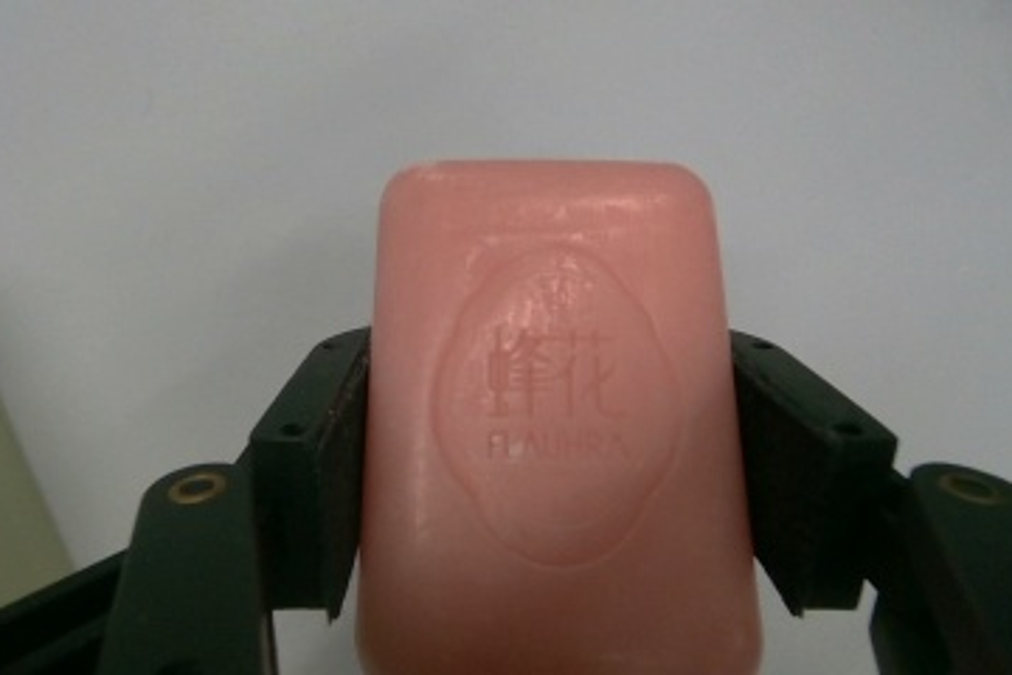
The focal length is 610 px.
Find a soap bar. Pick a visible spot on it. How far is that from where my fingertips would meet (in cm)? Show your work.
Where the fingertips would meet: pixel (530, 372), depth ~ 11.2 cm
Soap bar: pixel (555, 547), depth ~ 7.5 cm
Ahead = object depth - fingertip depth = 7.5 - 11.2 = -3.7 cm
Right of the fingertips ~ 0.0 cm
Down from the fingertips ~ 1.9 cm
Distance = sqrt(ahead**2 + right**2 + down**2) = sqrt((-3.7)**2 + 0.0**2 + 1.9**2) = 4.2 cm
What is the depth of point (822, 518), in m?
0.07
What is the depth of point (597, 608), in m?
0.07
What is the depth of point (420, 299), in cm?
8.2
